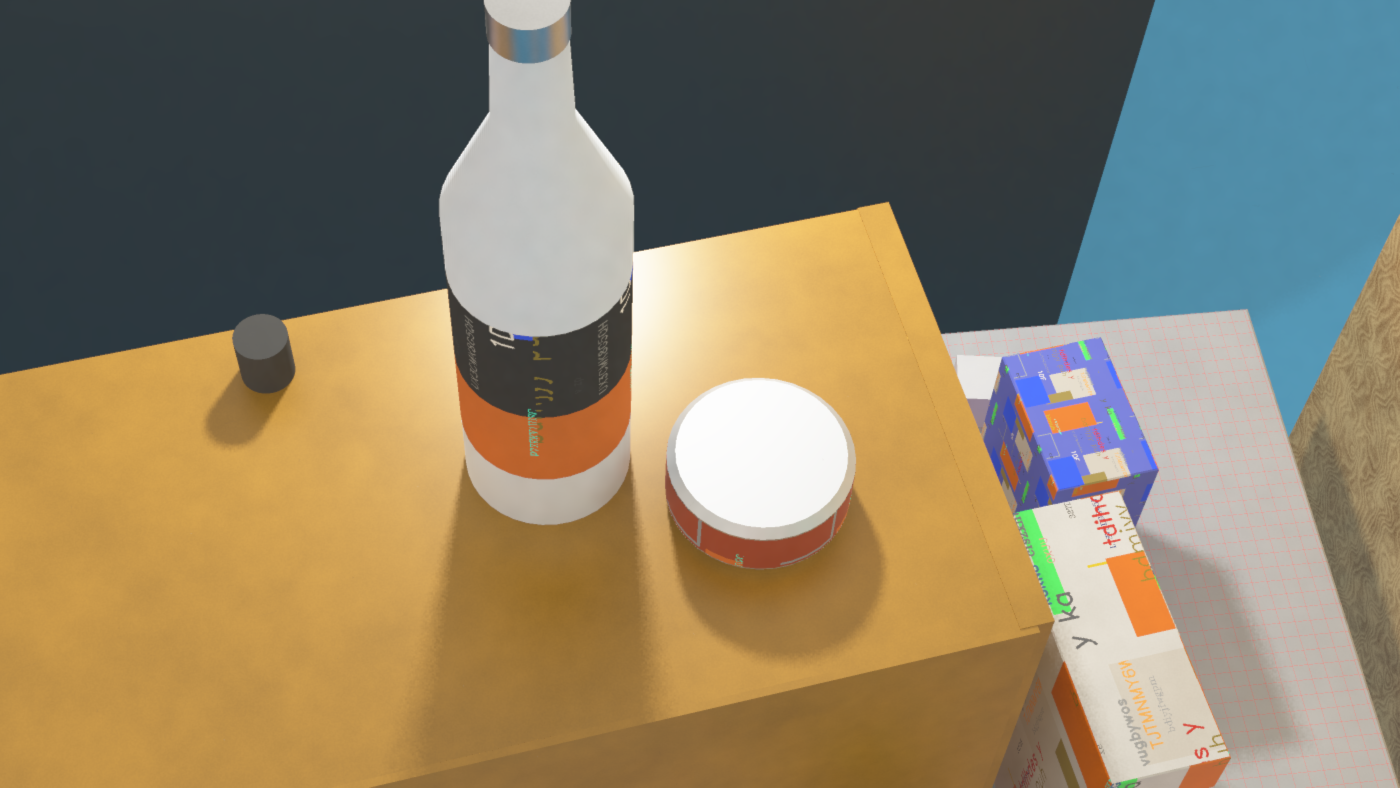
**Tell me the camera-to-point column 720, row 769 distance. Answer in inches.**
39.0

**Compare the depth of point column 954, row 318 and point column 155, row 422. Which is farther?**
point column 954, row 318

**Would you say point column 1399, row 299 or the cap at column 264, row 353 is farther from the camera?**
point column 1399, row 299

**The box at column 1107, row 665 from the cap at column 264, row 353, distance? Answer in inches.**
17.6

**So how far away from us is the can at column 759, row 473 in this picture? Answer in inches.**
37.6

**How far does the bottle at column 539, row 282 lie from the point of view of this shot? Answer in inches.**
32.3

